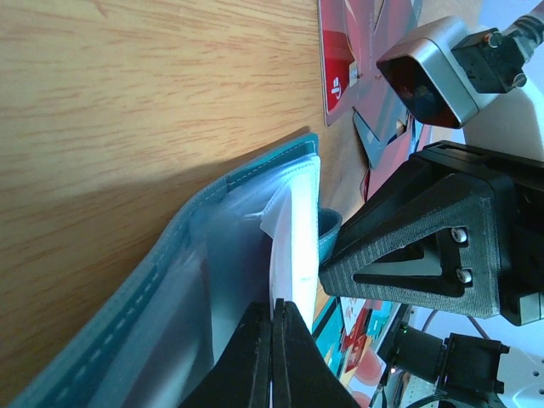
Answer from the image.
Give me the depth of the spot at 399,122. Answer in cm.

About 25.2 centimetres.

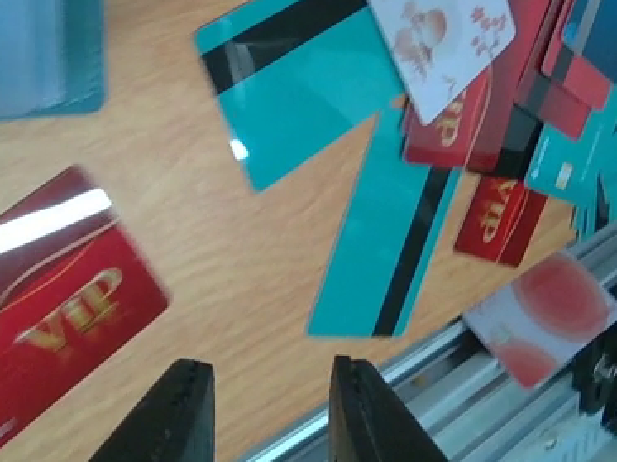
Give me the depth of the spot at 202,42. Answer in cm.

About 16.6 centimetres.

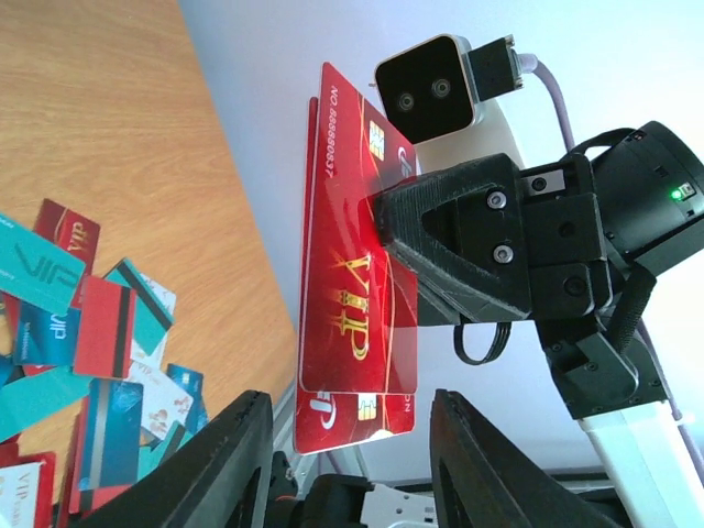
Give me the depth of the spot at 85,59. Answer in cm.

About 42.8 centimetres.

